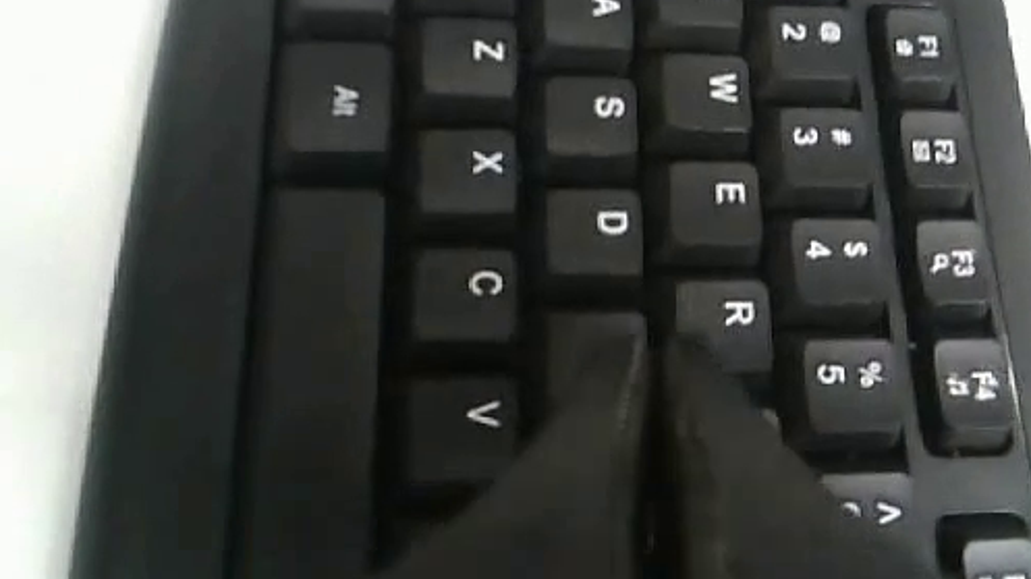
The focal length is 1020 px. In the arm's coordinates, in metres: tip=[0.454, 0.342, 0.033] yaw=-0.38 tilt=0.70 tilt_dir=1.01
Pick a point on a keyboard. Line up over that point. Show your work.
Keyboard: pixel (534, 67)
Spot straight below the gripper: (620, 473)
Gap right in the image ≈ -0.015 m
Gap up in the image ≈ 0.063 m
Image right, in the arm's axes = (cos(yaw), sin(yaw)) = (cos(-0.38), sin(-0.38)) = (0.929, -0.371)
Image up, in the arm's axes = (-sin(yaw), cos(yaw)) = (0.371, 0.929)
Move = gap right * image right + gap up * image up = -0.015 * (0.929, -0.371) + 0.063 * (0.371, 0.929) = (0.009, 0.064) m
New position = tip + move = (0.454, 0.342) + (0.009, 0.064) = (0.463, 0.406) m
Length of the move = sqrt(0.009^2 + 0.064^2) = 0.065 m
Lined up already (within 0.02 m)? 0.065 >= 0.02, so no
